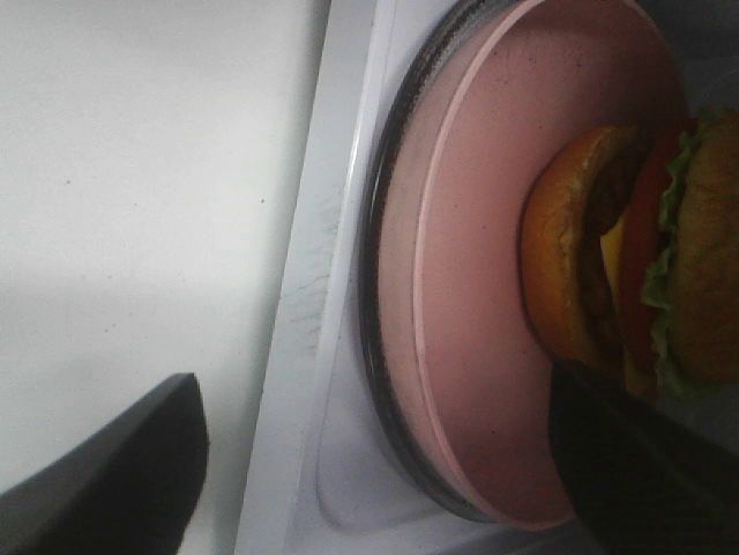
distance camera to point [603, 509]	9.4 cm
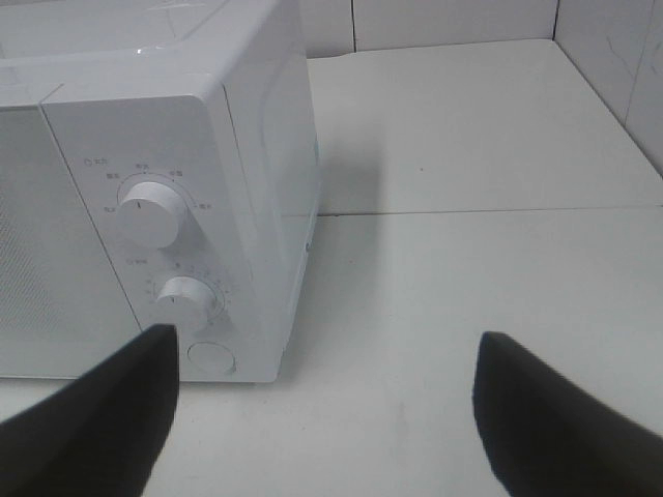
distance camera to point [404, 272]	51.6 cm
